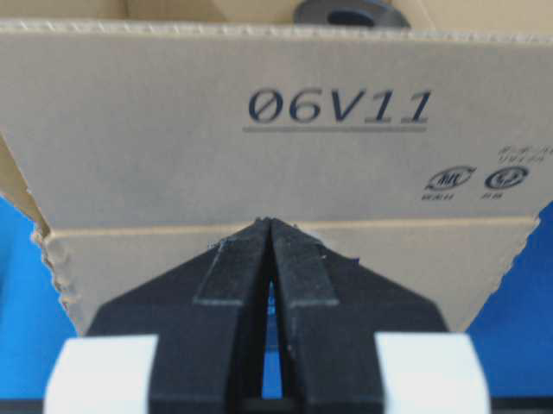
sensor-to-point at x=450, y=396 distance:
7.9 centimetres
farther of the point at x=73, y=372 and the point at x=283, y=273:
the point at x=283, y=273
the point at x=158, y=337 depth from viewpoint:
8.5 centimetres
